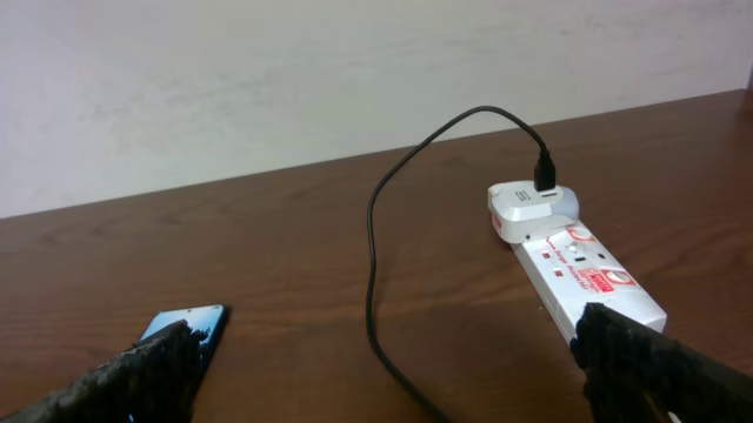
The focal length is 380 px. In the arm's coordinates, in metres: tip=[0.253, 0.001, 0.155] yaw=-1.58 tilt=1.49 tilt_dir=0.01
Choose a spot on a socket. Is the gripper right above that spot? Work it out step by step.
Socket: pixel (584, 276)
Where the gripper would land: below the picture
Offset right in the picture ≈ 0.137 m
Offset up in the picture ≈ 0.160 m
Picture right, in the arm's axes = (cos(yaw), sin(yaw)) = (cos(-1.58), sin(-1.58)) = (-0.009, -1.000)
Picture up, in the arm's axes = (-sin(yaw), cos(yaw)) = (1.000, -0.009)
Move = offset right · picture right + offset up · picture up = 0.137 · (-0.009, -1.000) + 0.160 · (1.000, -0.009) = (0.159, -0.138) m
New position = tip + move = (0.253, 0.001) + (0.159, -0.138) = (0.412, -0.137) m
Distance to move = √(0.159² + (-0.138)²) = 0.211 m
Lined up (within 0.02 m)? 0.211 ≥ 0.02, so no
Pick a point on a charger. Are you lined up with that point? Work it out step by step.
Charger: pixel (532, 212)
Where the gripper would land: below the picture
Offset right in the picture ≈ 0.116 m
Offset up in the picture ≈ 0.215 m
Picture right, in the arm's axes = (cos(yaw), sin(yaw)) = (cos(-1.58), sin(-1.58)) = (-0.009, -1.000)
Picture up, in the arm's axes = (-sin(yaw), cos(yaw)) = (1.000, -0.009)
Move = offset right · picture right + offset up · picture up = 0.116 · (-0.009, -1.000) + 0.215 · (1.000, -0.009) = (0.214, -0.118) m
New position = tip + move = (0.253, 0.001) + (0.214, -0.118) = (0.467, -0.117) m
Distance to move = √(0.214² + (-0.118)²) = 0.244 m
Lined up (within 0.02 m)? 0.244 ≥ 0.02, so no
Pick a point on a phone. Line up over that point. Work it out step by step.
Phone: pixel (205, 317)
Where the gripper would land: below the picture
Offset right in the picture ≈ -0.183 m
Offset up in the picture ≈ 0.185 m
Picture right, in the arm's axes = (cos(yaw), sin(yaw)) = (cos(-1.58), sin(-1.58)) = (-0.009, -1.000)
Picture up, in the arm's axes = (-sin(yaw), cos(yaw)) = (1.000, -0.009)
Move = offset right · picture right + offset up · picture up = -0.183 · (-0.009, -1.000) + 0.185 · (1.000, -0.009) = (0.187, 0.181) m
New position = tip + move = (0.253, 0.001) + (0.187, 0.181) = (0.440, 0.182) m
Distance to move = √(0.187² + 0.181²) = 0.260 m
Lined up to begin with (within 0.02 m)? 0.260 ≥ 0.02, so no
